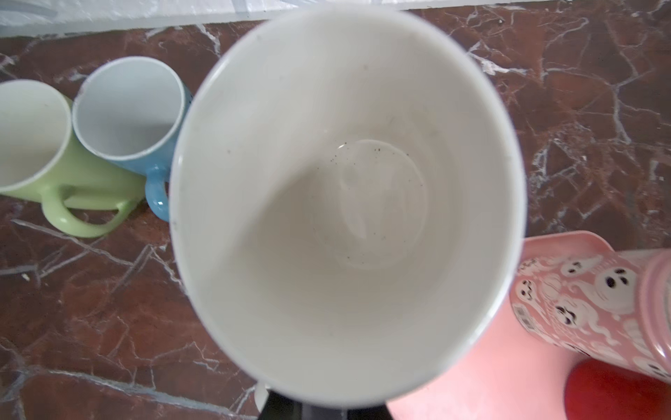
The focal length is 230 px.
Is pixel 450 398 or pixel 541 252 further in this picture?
pixel 541 252

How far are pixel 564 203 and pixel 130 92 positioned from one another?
1.577ft

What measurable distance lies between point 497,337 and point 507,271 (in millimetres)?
264

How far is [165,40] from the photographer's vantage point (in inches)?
12.34

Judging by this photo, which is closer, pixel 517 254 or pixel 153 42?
pixel 517 254

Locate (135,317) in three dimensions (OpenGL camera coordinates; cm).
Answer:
(-20.6, -10.5, -24.2)

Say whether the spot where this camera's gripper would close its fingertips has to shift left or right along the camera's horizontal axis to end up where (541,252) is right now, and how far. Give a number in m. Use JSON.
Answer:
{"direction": "right", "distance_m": 0.240}

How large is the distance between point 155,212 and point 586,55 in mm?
575

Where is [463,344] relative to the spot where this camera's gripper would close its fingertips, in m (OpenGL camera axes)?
(0.031, 0.021, 0.040)

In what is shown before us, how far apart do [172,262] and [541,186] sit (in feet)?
1.464

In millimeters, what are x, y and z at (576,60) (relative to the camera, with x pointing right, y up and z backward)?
(351, 202, -340)

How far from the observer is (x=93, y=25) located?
1.046 feet

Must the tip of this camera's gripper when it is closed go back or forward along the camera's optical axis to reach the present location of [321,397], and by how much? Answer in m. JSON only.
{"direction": "back", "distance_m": 0.039}

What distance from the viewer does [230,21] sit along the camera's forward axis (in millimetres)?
333

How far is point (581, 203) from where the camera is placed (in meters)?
0.293

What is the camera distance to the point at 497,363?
24.7 cm

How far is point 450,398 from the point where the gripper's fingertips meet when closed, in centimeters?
22.6

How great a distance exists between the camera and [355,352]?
0.070 meters

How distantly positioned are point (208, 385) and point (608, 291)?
34.9cm

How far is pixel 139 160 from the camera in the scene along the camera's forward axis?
6.84 inches

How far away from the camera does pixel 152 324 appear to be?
9.52 inches

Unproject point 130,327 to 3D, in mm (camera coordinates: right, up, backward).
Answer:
(-208, -113, -241)

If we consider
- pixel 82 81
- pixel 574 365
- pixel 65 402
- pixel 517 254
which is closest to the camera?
pixel 517 254

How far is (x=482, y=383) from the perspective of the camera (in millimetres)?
243

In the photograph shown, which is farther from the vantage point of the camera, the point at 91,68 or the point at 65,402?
the point at 91,68

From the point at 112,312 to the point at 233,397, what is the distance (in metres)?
0.150

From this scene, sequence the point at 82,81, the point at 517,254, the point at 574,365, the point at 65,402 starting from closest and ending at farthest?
the point at 517,254 → the point at 65,402 → the point at 574,365 → the point at 82,81
